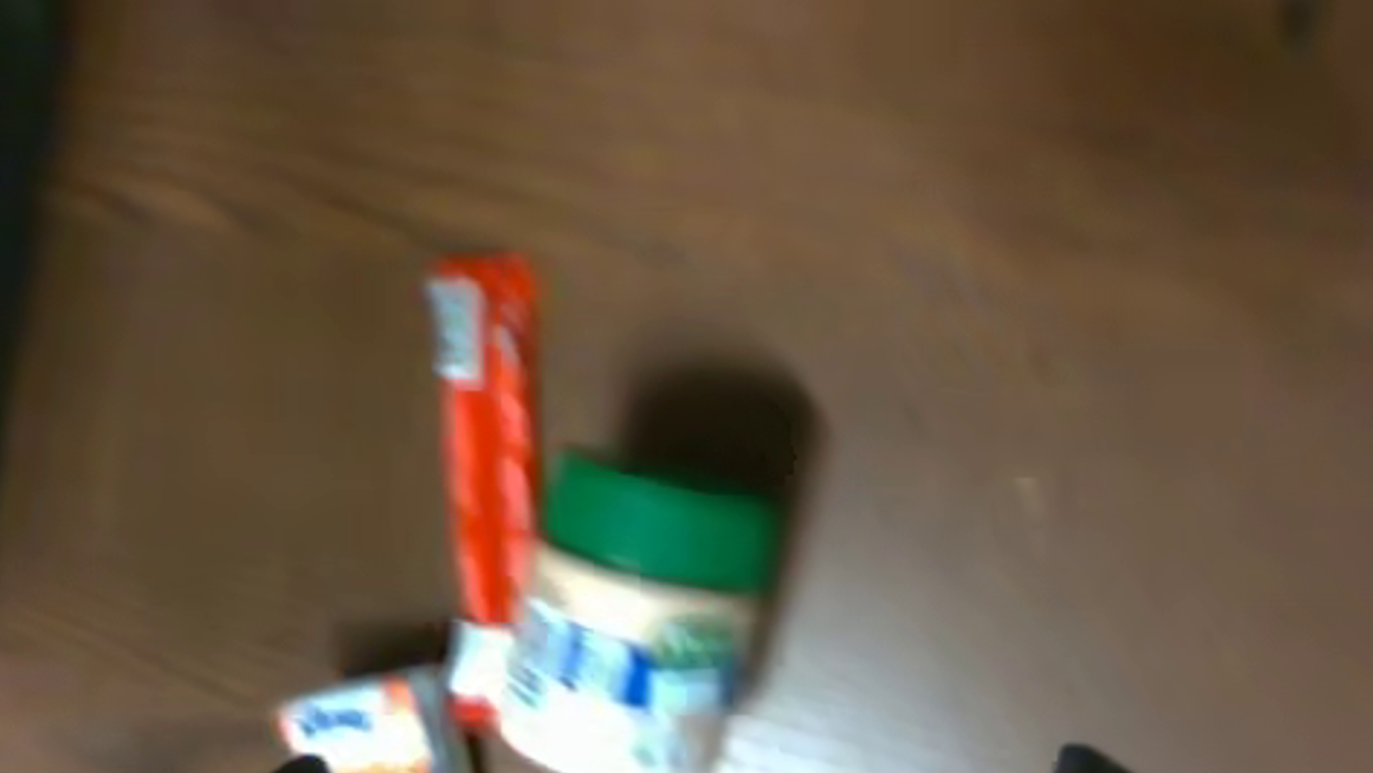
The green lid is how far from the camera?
Around 24.0 cm.

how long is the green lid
around 6.4 cm

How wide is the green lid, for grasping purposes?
Roughly 2.4 cm.

